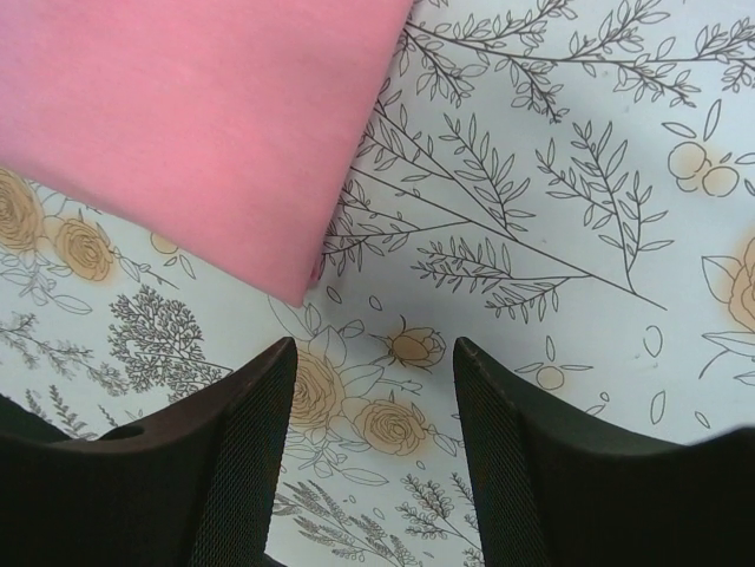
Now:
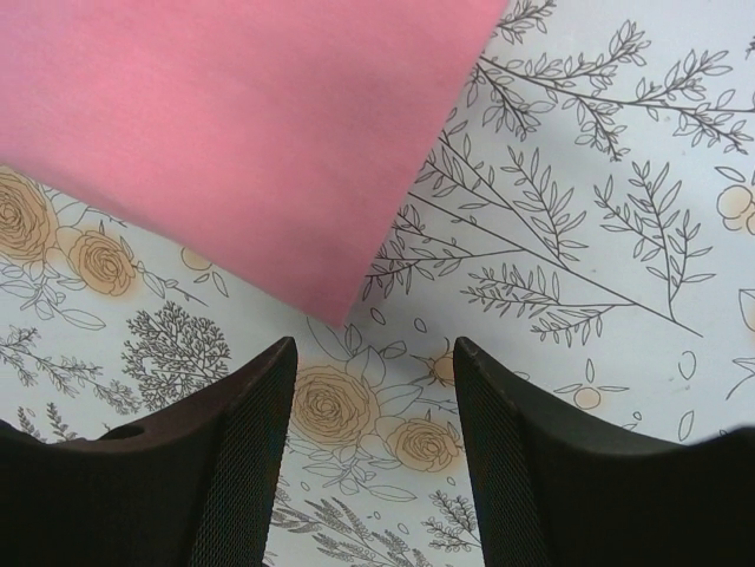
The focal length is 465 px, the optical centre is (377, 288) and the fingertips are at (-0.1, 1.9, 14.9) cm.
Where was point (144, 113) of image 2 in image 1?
[104, 104]
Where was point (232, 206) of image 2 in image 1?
[186, 188]
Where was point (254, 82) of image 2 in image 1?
[198, 65]
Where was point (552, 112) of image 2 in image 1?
[485, 75]
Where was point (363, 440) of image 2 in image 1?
[332, 421]
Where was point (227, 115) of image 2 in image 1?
[173, 99]
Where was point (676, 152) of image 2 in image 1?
[618, 110]
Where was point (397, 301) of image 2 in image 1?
[351, 279]
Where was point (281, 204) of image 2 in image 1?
[234, 184]
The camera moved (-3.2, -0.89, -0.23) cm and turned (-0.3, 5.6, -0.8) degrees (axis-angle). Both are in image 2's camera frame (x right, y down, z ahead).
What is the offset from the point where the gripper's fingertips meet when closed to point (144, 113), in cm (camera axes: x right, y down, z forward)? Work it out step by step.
In image 1: (104, 104)
Lens distortion: small
Without the rotation = (104, 104) rotated by (0.3, -5.6, 0.8) degrees = (41, 85)
Parallax in x = 41 − 144 = -103 px
Pixels from centre = 41 − 377 = -336 px
Depth = (focal length × move right − pixels from centre × move ahead) / parallax = (465 × (-3.2) − (-336) × (-0.23)) / (-103) = (-1488 − 77.28) / (-103) = -1565.28 / (-103) = 15.2 cm
Right of the camera = (x − centre x) × depth / focal length = (144 − 377) × 15.2 / 465 = -7.6 cm
Down from the camera = (y − centre y) × depth / focal length = (113 − 288) × 15.2 / 465 = -5.7 cm
Offset = (right, down, depth) − fingertips = (-7.6, -5.7, 15.2) − (-0.1, 1.9, 14.9) = (-7.5, -7.6, 0.3) cm
Would closing now pinch that exact spot? no
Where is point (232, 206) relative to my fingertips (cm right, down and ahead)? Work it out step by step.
In image 1: (186, 188)
Lens distortion: small
Without the rotation = (186, 188) rotated by (0.3, -5.6, 0.8) degrees = (132, 178)
Parallax in x = 132 − 232 = -100 px
Pixels from centre = 132 − 377 = -245 px
Depth = (focal length × move right − pixels from centre × move ahead) / parallax = (465 × (-3.2) − (-245) × (-0.23)) / (-100) = (-1488 − 56.35) / (-100) = -1544.35 / (-100) = 15.4 cm
Right of the camera = (x − centre x) × depth / focal length = (232 − 377) × 15.4 / 465 = -4.8 cm
Down from the camera = (y − centre y) × depth / focal length = (206 − 288) × 15.4 / 465 = -2.7 cm
Offset = (right, down, depth) − fingertips = (-4.8, -2.7, 15.4) − (-0.1, 1.9, 14.9) = (-4.7, -4.6, 0.5) cm
Would closing now pinch that exact spot? no
